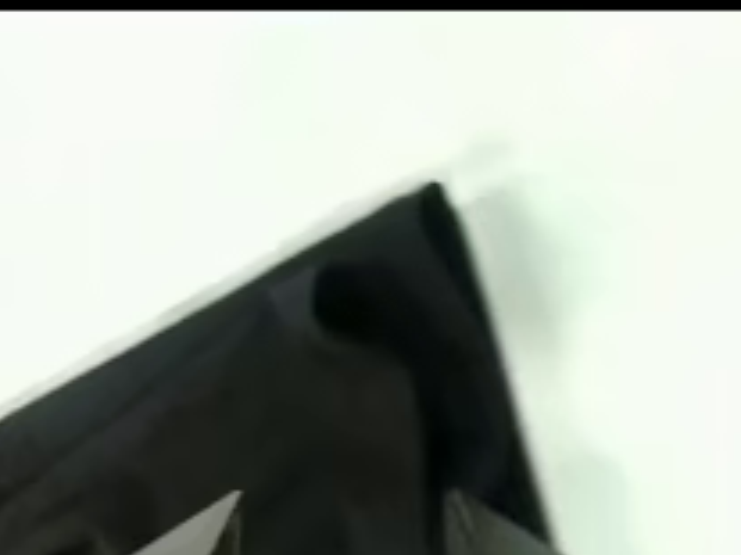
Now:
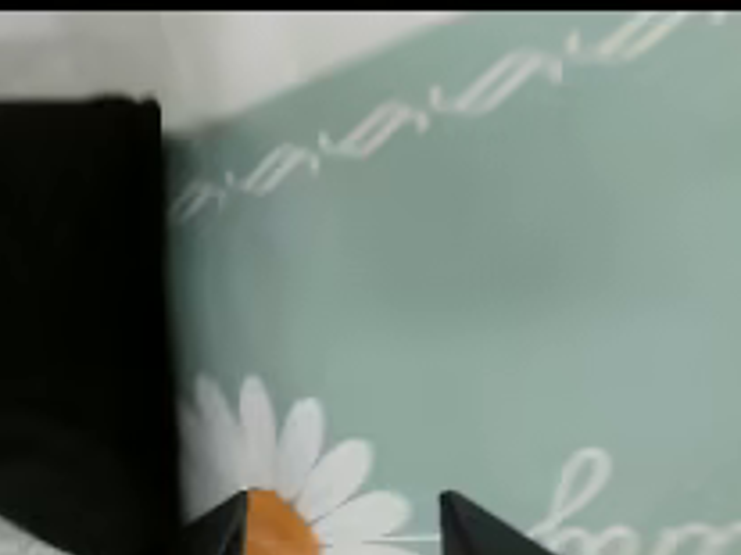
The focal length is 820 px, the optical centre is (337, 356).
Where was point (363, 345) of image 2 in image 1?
out of view
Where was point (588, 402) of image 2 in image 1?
out of view
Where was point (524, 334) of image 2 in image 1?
out of view
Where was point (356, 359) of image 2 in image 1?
out of view
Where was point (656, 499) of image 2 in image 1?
out of view
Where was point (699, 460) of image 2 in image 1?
out of view
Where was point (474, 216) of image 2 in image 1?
out of view
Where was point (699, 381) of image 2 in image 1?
out of view
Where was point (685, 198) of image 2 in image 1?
out of view
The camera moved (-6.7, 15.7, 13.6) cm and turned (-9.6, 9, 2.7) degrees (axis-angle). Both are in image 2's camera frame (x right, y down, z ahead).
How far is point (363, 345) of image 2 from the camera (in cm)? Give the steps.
Same point in image 1: out of view, so can't triangulate
Depth by eye ≈ 24.4 cm
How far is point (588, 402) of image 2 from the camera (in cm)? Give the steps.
Same point in image 1: out of view, so can't triangulate
Depth by eye ≈ 21.0 cm
